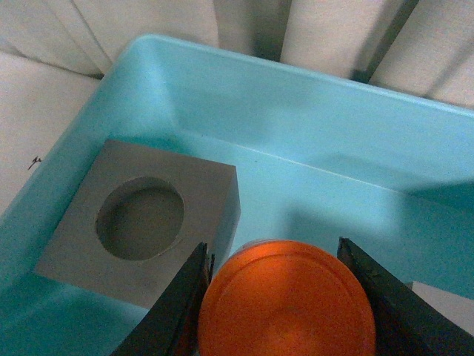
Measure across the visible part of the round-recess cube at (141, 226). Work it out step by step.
True span ≈ 8.8 cm
Endpoints: (119, 299), (165, 151)
Apparent span = √((165 − 119)² + (299 − 151)²) = 155 px
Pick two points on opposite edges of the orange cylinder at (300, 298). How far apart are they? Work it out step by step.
True span ≈ 4.1 cm
Endpoints: (204, 298), (366, 298)
Apparent span = 366 − 204 = 162 px
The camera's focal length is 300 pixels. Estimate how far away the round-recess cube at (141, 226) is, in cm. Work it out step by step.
Depth = focal length × true span / apparent span = 300 × 8.8 / 155 = 17.0 cm
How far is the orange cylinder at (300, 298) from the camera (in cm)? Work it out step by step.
Depth = focal length × true span / apparent span = 300 × 4.1 / 162 = 7.6 cm
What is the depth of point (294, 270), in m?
0.074
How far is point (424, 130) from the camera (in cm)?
19.0
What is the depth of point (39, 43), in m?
0.306
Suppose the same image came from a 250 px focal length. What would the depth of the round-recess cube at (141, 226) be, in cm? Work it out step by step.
Depth = focal length × true span / apparent span = 250 × 8.8 / 155 = 14.2 cm
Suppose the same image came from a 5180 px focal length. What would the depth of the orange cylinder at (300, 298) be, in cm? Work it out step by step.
Depth = focal length × true span / apparent span = 5180 × 4.1 / 162 = 131.1 cm
